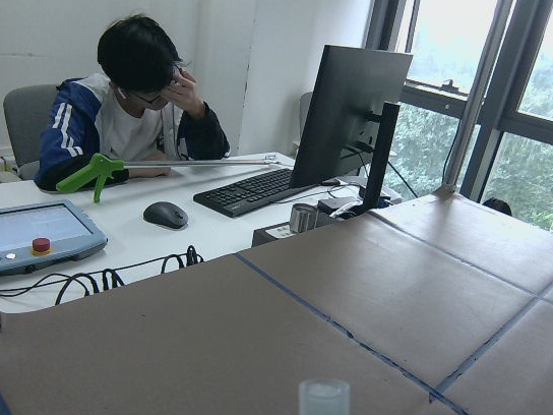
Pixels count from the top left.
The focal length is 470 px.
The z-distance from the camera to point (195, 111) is 137.0 cm.
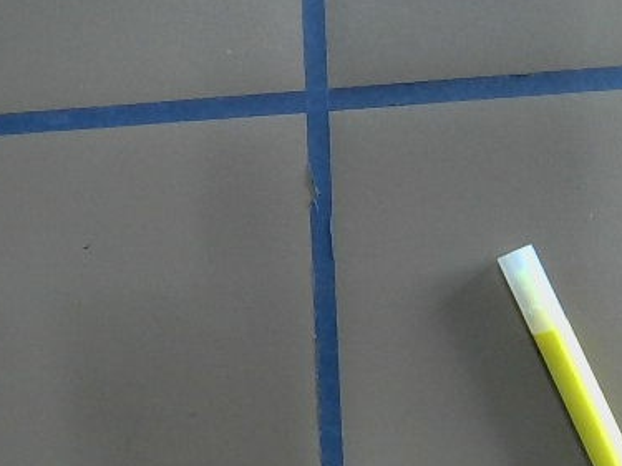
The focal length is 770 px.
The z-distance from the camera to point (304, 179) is 34.5 cm.
